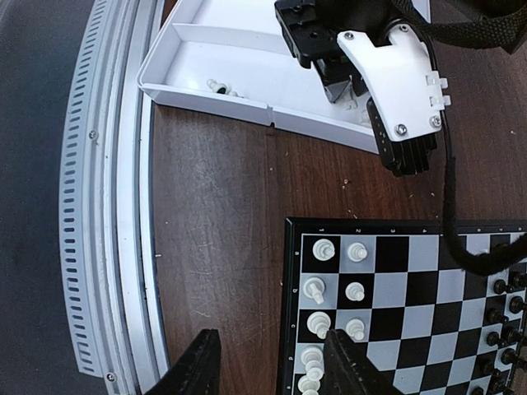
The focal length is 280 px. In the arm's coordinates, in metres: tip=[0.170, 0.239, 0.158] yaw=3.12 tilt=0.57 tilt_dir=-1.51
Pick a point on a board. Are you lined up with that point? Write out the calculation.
Board: pixel (423, 308)
Spot straight below the gripper: (280, 283)
Offset right in the image ≈ 0.131 m
Offset up in the image ≈ -0.029 m
Image right, in the arm's axes = (cos(yaw), sin(yaw)) = (cos(3.12), sin(3.12)) = (-1.000, 0.022)
Image up, in the arm's axes = (-sin(yaw), cos(yaw)) = (-0.022, -1.000)
Move = offset right × image right + offset up × image up = 0.131 × (-1.000, 0.022) + (-0.029) × (-0.022, -1.000) = (-0.130, 0.032) m
Goal = tip + move = (0.170, 0.239) + (-0.130, 0.032) = (0.040, 0.271) m
Length of the move = √((-0.130)² + 0.032²) = 0.134 m
Lined up (within 0.02 m)? 0.134 ≥ 0.02, so no
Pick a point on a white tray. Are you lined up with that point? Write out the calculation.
White tray: pixel (227, 41)
Spot straight below the gripper: (280, 283)
Offset right in the image ≈ -0.049 m
Offset up in the image ≈ 0.244 m
Image right, in the arm's axes = (cos(yaw), sin(yaw)) = (cos(3.12), sin(3.12)) = (-1.000, 0.022)
Image up, in the arm's axes = (-sin(yaw), cos(yaw)) = (-0.022, -1.000)
Move = offset right × image right + offset up × image up = -0.049 × (-1.000, 0.022) + 0.244 × (-0.022, -1.000) = (0.044, -0.245) m
Goal = tip + move = (0.170, 0.239) + (0.044, -0.245) = (0.214, -0.006) m
Length of the move = √(0.044² + (-0.245)²) = 0.249 m
Lined up (within 0.02 m)? 0.249 ≥ 0.02, so no
